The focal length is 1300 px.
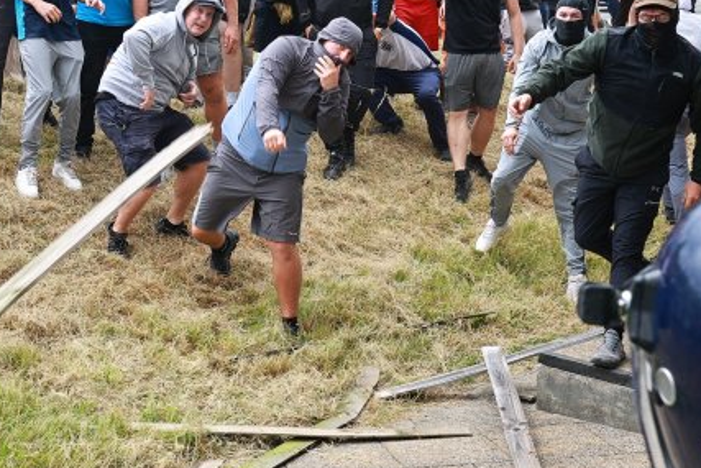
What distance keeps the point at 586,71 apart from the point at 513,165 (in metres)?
1.80

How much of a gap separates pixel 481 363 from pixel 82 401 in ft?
7.27

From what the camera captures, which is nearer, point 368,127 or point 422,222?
point 422,222

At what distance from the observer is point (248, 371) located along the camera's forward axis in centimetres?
677

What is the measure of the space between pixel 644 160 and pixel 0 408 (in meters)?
3.50

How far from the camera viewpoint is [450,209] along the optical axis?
32.4 feet

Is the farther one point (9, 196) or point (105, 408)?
point (9, 196)

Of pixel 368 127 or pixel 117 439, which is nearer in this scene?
pixel 117 439

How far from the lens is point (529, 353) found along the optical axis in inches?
286

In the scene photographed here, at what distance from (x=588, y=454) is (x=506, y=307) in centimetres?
222

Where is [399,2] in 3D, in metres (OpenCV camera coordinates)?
(0.40, -1.89, 10.65)

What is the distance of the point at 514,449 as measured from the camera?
5.84 metres

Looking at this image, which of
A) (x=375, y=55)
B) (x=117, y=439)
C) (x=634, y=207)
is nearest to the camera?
(x=117, y=439)

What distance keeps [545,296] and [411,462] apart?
9.67 ft

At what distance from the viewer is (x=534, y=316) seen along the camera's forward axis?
26.4 feet

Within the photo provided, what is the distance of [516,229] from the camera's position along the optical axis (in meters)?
9.50

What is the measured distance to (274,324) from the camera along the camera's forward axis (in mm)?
7338

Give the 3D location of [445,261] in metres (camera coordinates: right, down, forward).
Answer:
(0.62, 0.18, 8.81)

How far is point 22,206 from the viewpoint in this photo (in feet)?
27.1

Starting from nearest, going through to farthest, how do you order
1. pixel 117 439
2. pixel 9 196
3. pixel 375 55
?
pixel 117 439
pixel 9 196
pixel 375 55

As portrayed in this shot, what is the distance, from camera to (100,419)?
575 centimetres

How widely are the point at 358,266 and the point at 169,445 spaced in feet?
10.3

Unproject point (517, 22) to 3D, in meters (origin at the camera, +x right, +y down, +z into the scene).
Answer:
(1.25, -1.60, 9.93)
